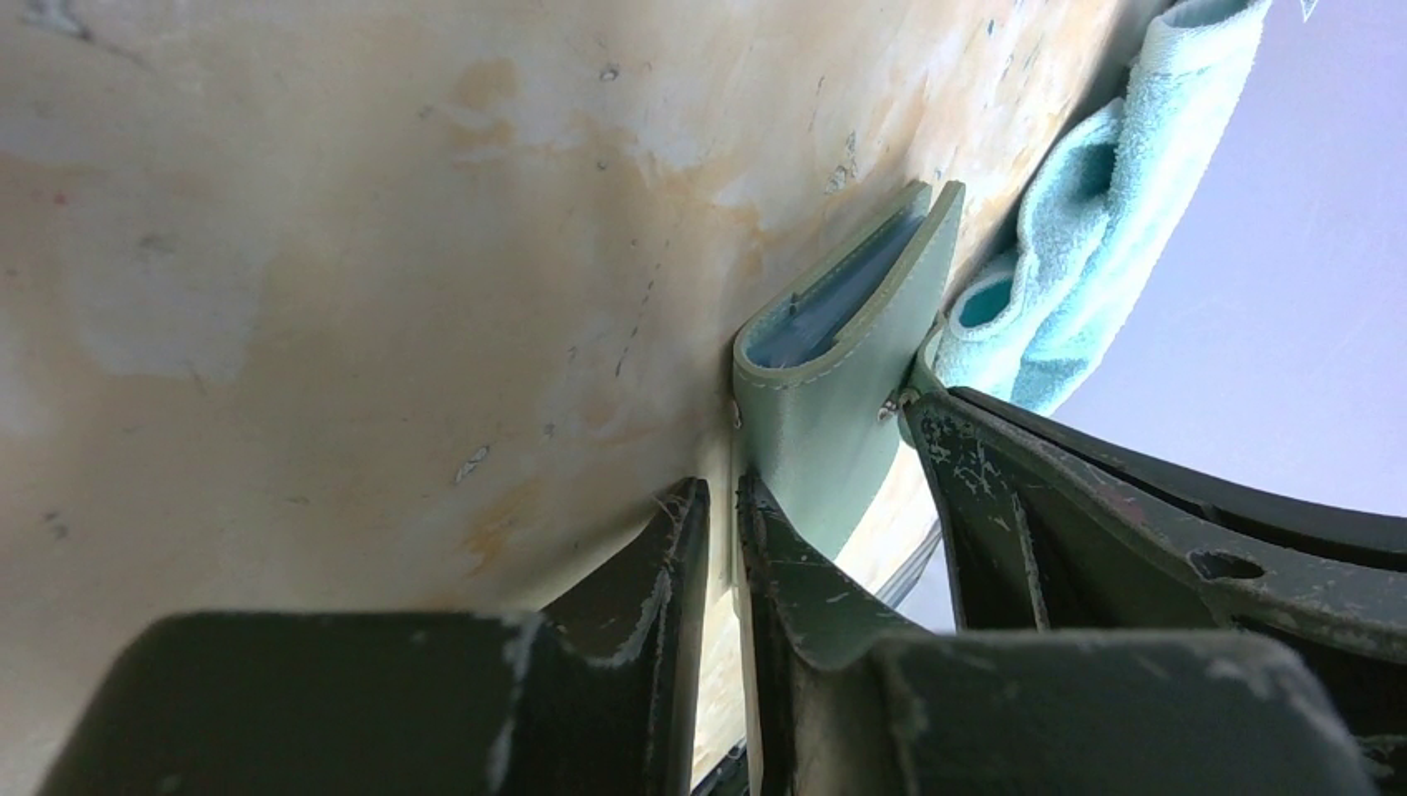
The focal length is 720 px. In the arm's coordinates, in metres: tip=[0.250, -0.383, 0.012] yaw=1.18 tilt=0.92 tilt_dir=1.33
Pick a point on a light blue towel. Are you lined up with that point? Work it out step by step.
Light blue towel: at (1042, 307)
Going straight down, the gripper lands at: (698, 480)
Error right in the picture ≈ 0.171 m
Error up in the picture ≈ -0.041 m (measured parallel to the ground, though from here the point appears above the landing spot)
Picture right, in the arm's axes = (cos(yaw), sin(yaw)) = (cos(1.18), sin(1.18)) = (0.381, 0.925)
Picture up, in the arm's axes = (-sin(yaw), cos(yaw)) = (-0.925, 0.381)
Move = error right × picture right + error up × picture up = 0.171 × (0.381, 0.925) + (-0.041) × (-0.925, 0.381) = (0.103, 0.143) m
Target = tip + move = (0.250, -0.383) + (0.103, 0.143) = (0.353, -0.240) m
Distance to move = √(0.103² + 0.143²) = 0.176 m
Lined up (within 0.02 m)? 0.176 ≥ 0.02, so no
